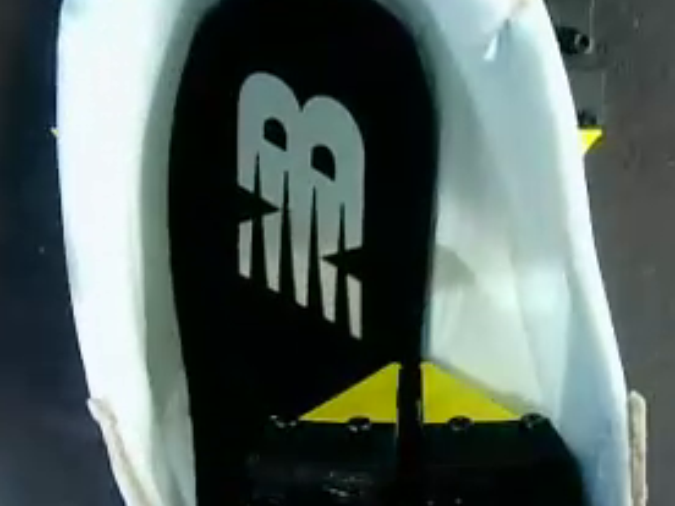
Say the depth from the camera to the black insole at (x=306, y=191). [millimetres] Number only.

111

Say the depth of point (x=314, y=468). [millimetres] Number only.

84

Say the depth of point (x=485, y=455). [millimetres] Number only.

83

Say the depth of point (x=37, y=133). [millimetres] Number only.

152

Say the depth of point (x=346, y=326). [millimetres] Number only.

117

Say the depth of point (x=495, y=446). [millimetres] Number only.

85

